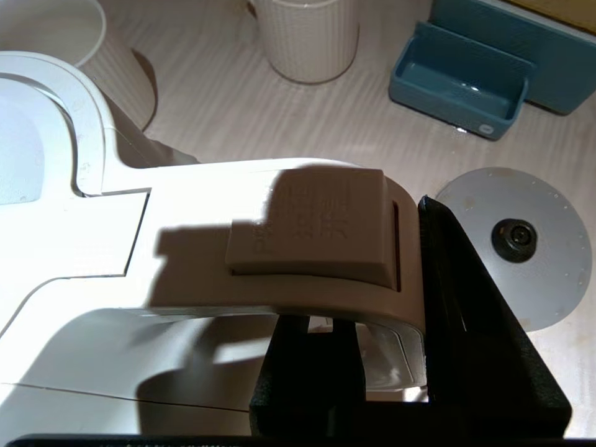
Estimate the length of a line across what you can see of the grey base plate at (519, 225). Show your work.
True span ≈ 13.8 cm
Endpoints: (482, 169), (574, 307)
Span in the image = √((574 − 482)² + (307 − 169)²) = 166 px
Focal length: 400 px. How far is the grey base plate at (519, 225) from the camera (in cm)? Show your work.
Depth = focal length × true span / span in the image = 400 × 13.8 / 166 = 33.3 cm
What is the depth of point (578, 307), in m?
0.329
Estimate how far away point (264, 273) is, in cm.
6.8
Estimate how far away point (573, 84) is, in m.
0.357
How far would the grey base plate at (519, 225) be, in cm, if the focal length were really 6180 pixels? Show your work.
Depth = focal length × true span / span in the image = 6180 × 13.8 / 166 = 513.8 cm
